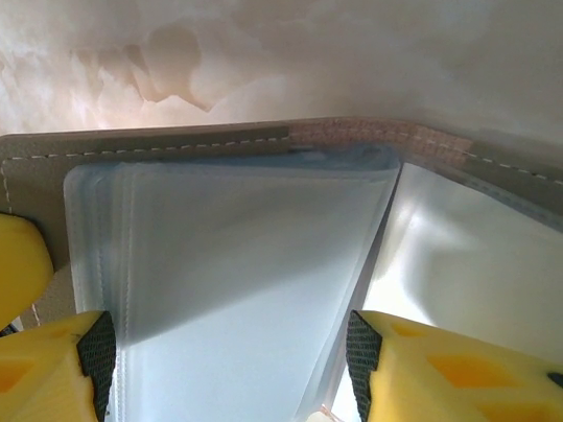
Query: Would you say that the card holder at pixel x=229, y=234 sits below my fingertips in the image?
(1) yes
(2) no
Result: (2)
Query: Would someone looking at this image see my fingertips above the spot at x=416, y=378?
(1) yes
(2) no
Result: (1)
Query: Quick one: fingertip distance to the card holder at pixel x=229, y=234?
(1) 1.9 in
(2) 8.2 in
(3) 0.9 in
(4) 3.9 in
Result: (3)
